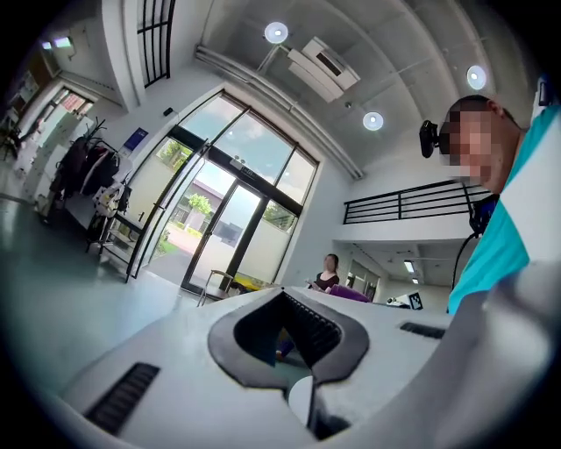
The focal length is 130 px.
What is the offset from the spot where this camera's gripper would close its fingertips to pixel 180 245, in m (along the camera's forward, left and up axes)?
(2.015, 1.922, -0.375)

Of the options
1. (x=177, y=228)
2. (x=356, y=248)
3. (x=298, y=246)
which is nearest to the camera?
(x=177, y=228)

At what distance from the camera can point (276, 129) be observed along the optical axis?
3291 millimetres

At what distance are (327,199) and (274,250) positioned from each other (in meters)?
2.028

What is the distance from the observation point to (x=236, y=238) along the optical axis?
262.9 cm

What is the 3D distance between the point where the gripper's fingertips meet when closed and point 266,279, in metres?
3.015

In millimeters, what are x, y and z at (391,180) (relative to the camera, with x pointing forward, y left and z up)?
(2985, -3048, 1202)

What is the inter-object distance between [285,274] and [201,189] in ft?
8.195

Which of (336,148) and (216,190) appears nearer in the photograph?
(216,190)

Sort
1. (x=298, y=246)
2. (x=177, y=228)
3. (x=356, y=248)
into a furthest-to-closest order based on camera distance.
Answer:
(x=356, y=248) > (x=298, y=246) > (x=177, y=228)

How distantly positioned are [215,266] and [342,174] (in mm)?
4511

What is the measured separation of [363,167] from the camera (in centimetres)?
410.6

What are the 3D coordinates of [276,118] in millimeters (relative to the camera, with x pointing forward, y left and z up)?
(3104, 147, 2885)

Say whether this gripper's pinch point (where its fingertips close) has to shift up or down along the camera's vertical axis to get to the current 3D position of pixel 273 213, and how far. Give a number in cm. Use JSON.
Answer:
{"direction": "up", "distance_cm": 28.5}

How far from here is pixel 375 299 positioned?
5.236 meters

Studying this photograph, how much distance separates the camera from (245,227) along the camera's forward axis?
9.012 feet

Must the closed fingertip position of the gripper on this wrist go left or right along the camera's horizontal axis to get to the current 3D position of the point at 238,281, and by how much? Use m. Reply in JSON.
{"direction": "left", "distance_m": 0.881}

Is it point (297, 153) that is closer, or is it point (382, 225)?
point (382, 225)

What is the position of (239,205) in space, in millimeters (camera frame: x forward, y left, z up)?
(2726, 893, 375)

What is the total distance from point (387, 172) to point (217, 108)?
16.369 ft

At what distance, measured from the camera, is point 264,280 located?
111.27 inches

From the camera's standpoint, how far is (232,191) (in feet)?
8.719

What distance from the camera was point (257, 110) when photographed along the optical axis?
3.005m

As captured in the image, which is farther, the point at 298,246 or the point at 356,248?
the point at 356,248

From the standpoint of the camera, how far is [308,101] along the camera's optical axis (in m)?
3.388

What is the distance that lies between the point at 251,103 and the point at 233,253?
12.753 feet

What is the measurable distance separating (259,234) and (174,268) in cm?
185.5
